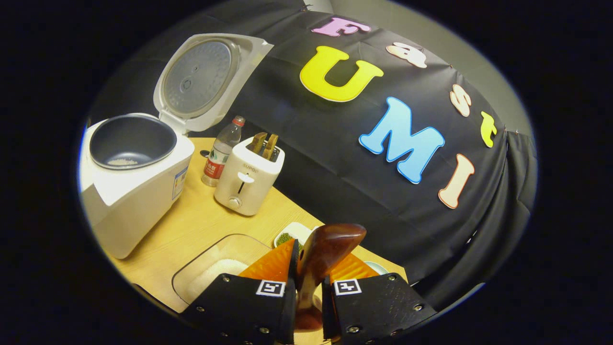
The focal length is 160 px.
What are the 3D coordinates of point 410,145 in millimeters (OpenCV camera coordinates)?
(415, -142, 515)

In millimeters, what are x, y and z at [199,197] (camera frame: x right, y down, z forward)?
(-262, 58, 301)

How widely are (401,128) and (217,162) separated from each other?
0.646 m

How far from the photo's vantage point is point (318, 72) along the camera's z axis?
1.686ft

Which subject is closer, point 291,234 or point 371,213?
point 291,234

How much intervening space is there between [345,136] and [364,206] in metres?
0.327

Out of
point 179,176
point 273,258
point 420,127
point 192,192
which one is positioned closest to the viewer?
point 273,258

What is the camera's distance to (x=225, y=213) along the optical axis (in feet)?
1.038

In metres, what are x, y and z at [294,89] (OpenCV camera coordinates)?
(-0.060, -0.416, 0.558)

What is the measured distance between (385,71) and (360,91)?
196 mm

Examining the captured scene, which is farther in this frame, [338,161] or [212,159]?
[338,161]

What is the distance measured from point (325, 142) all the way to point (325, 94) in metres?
0.228

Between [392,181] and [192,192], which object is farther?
[392,181]

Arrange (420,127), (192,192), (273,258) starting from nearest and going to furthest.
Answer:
1. (273,258)
2. (192,192)
3. (420,127)

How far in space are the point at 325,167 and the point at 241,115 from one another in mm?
486

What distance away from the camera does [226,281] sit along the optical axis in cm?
5.9

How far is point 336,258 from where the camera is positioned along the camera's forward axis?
2.80 inches

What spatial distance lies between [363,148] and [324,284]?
22.11 inches

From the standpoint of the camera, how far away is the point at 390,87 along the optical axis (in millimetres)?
479

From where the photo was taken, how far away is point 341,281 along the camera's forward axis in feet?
0.221

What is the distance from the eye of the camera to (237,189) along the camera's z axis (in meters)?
0.303

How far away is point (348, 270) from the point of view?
0.280ft

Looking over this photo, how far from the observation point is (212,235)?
9.55 inches
